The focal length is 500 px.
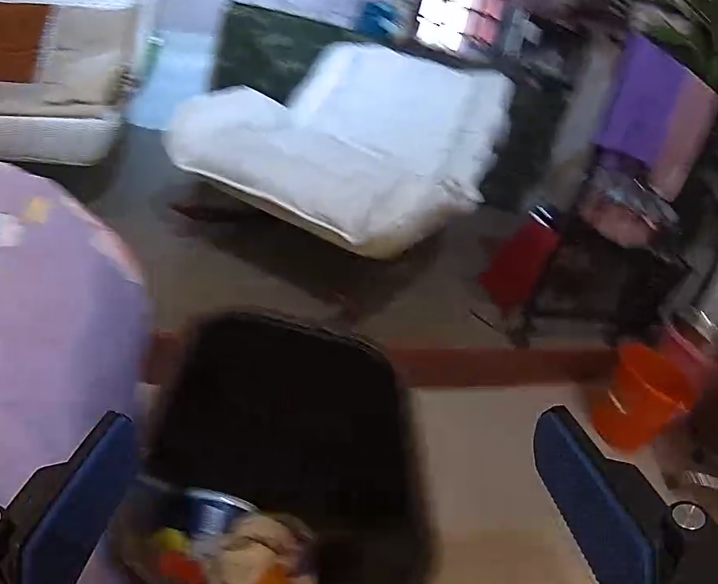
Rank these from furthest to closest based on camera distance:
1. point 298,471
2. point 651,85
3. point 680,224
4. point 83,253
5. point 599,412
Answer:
point 680,224 → point 599,412 → point 651,85 → point 298,471 → point 83,253

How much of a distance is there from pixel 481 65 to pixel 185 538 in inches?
108.53

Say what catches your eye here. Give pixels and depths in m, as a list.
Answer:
- orange plastic bucket (643, 398): 1.328 m

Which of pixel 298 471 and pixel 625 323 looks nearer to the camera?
pixel 298 471

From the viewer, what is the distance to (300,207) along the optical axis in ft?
3.989

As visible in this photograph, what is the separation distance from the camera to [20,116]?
3.731 feet

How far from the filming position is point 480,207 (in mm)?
2705

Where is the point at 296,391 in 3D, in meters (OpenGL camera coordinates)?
(-0.065, -0.105, -0.510)

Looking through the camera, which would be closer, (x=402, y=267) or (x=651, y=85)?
(x=651, y=85)

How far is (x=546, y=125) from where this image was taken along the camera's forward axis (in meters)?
2.621

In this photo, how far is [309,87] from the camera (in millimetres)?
1877

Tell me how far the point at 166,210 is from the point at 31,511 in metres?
1.712

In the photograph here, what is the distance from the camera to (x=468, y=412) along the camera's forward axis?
1416mm

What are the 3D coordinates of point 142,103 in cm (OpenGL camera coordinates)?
(-117.1, 102.3, -236.4)

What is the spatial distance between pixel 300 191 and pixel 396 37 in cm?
171.3

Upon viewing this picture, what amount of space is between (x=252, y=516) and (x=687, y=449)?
1.747m

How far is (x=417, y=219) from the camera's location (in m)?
1.183

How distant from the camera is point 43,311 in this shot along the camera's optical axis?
320 mm
